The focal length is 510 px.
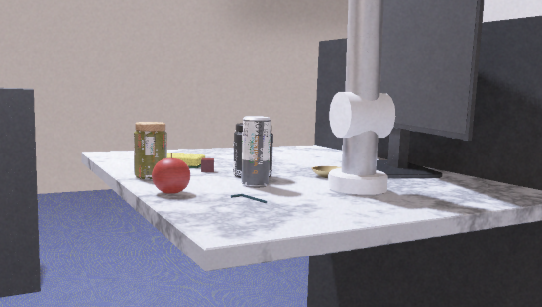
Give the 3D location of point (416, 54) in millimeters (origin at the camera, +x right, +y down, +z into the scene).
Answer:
(318, -214, 1112)

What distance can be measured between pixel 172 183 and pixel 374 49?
1.408 feet

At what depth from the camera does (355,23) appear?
92.0 centimetres

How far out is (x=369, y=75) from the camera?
92.0cm

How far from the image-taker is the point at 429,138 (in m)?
1.30

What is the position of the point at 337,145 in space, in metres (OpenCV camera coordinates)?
(0.217, -0.027, 1.651)

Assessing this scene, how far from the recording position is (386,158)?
4.744 feet

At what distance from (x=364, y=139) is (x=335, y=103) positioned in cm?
8.8

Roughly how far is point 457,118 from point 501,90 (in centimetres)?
22.8

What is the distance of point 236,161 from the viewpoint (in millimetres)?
1063

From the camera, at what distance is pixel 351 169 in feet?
3.10

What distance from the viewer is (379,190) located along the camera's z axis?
0.93 meters

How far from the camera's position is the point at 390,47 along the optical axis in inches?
48.48

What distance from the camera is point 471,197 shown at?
0.95 metres

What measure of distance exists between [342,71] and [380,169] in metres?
0.53

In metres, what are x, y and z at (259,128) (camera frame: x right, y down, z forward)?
(-0.021, -0.047, 0.951)
